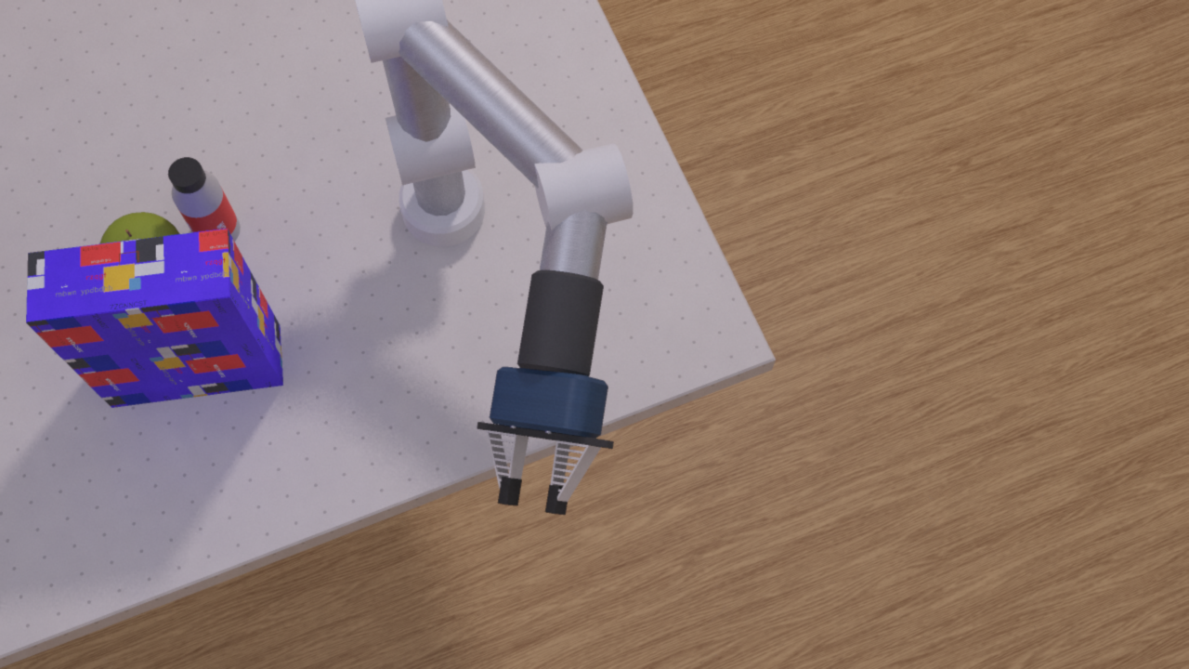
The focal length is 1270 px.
Which one is less deep in the scene, the box at 156,317 or point 970,625?
box at 156,317
Is point 814,558 more in the foreground than point 252,326?
Nope
The bottle at 201,198 from point 156,218, distance in inches? Just the number.
2.2
Point 156,218 is how far from the camera in inches? Just the number.
46.0
